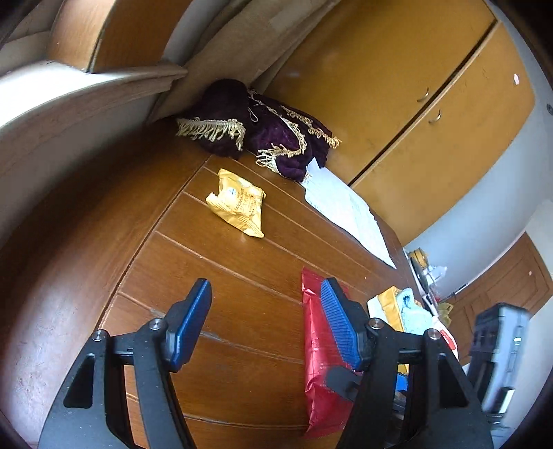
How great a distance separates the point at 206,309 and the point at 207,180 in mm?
180

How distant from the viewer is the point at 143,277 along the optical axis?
134mm

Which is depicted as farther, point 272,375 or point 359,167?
point 359,167

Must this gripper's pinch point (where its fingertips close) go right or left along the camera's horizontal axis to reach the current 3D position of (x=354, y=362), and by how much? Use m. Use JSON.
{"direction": "right", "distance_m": 0.033}

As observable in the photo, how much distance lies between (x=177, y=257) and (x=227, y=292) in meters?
0.051

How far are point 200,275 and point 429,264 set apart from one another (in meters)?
2.097

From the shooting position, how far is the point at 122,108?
16.4cm

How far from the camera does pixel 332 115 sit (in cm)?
52.5

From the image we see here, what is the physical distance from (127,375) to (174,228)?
0.130 meters

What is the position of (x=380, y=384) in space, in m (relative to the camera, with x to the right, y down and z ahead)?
(0.034, 0.047, 0.044)

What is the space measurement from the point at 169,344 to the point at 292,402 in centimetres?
13.4

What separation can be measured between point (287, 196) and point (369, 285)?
20.7 centimetres

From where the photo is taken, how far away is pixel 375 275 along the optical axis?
36.6 cm

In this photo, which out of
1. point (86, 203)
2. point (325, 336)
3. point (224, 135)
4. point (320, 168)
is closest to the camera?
point (86, 203)

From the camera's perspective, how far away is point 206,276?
16.8cm

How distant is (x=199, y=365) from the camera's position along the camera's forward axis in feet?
0.385

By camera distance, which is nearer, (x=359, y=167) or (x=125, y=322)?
(x=125, y=322)

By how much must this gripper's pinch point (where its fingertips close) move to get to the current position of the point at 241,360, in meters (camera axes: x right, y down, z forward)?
(-0.018, 0.066, 0.006)

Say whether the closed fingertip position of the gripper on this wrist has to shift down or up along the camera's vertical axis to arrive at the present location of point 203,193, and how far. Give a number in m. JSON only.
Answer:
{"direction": "up", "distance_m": 0.072}

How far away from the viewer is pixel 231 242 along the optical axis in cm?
21.0

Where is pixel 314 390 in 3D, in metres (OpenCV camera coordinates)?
(0.040, 0.137, 0.136)

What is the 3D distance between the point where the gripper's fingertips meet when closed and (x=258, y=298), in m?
0.063

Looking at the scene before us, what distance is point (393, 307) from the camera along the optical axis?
0.757 feet

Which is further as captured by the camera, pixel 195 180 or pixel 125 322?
pixel 195 180

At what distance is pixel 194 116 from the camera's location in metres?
0.271

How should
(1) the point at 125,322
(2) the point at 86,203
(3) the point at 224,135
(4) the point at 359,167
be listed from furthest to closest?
1. (4) the point at 359,167
2. (3) the point at 224,135
3. (2) the point at 86,203
4. (1) the point at 125,322

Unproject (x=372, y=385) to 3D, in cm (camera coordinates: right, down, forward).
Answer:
(3.1, 4.7, 4.4)
